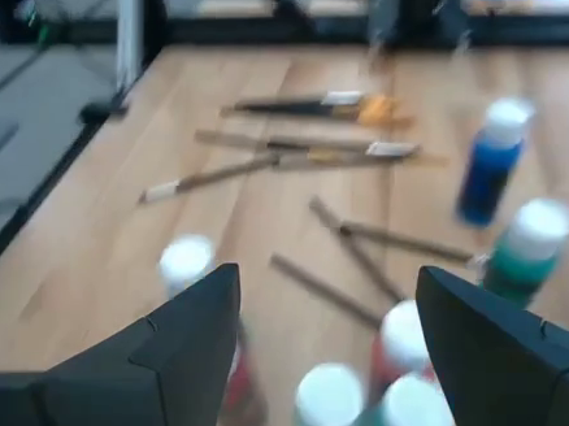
Would the lens need a longer focus distance for the blue bottle near (499, 139) than for the white cap near (329, 392)? yes
If the blue bottle near (499, 139) and the white cap near (329, 392) swapped places, would the blue bottle near (499, 139) end up farther from the camera than it is now? no
Which direction, left or right as seen by the camera, moves the blue bottle near (499, 139) horizontally farther from the white cap near (329, 392)? right
Is a small leftward camera yaw a good way to centre the blue bottle near (499, 139)? no
